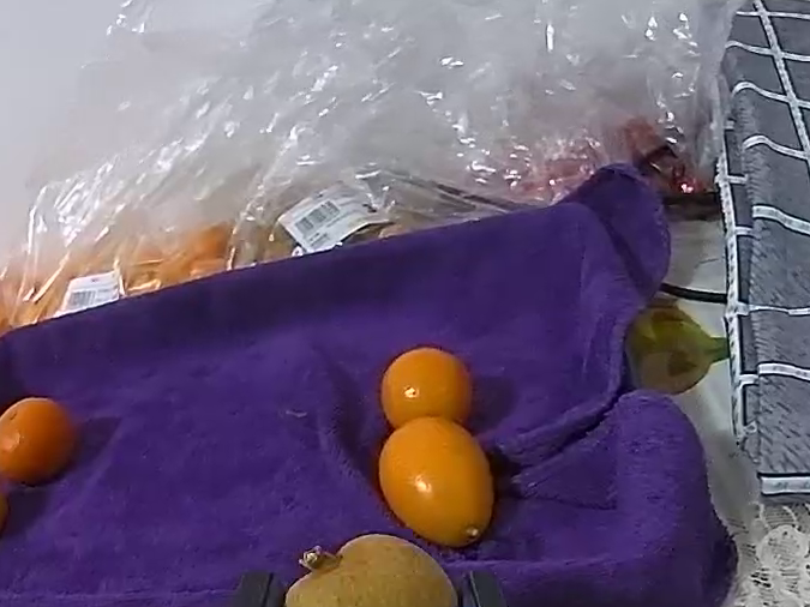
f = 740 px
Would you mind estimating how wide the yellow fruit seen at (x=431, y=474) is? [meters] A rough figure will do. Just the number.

0.03

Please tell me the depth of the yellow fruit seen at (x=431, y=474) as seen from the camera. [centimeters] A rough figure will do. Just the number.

21

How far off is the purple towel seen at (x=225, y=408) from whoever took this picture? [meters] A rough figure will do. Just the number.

0.32

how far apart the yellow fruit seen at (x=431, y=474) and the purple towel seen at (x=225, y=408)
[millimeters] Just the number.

139

